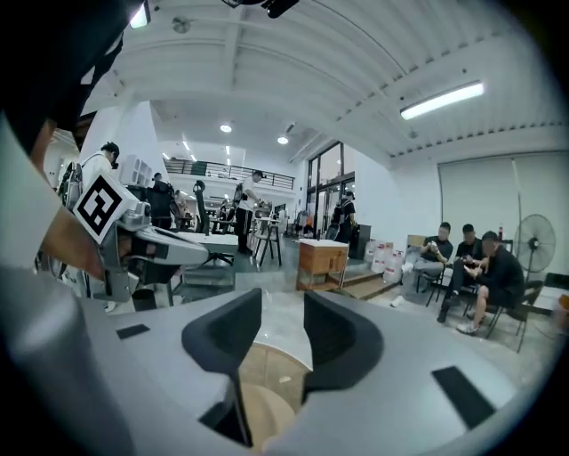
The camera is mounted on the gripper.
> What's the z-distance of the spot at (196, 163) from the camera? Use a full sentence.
The spot at (196, 163) appears at a camera distance of 6.193 metres.
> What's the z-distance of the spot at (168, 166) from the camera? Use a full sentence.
The spot at (168, 166) appears at a camera distance of 5.655 metres.
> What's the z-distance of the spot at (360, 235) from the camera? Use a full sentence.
The spot at (360, 235) appears at a camera distance of 2.883 metres.
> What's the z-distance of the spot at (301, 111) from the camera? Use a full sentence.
The spot at (301, 111) appears at a camera distance of 1.681 metres.
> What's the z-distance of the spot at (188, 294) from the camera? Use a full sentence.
The spot at (188, 294) appears at a camera distance of 1.097 metres.
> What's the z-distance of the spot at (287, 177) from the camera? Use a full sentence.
The spot at (287, 177) appears at a camera distance of 7.792 metres.
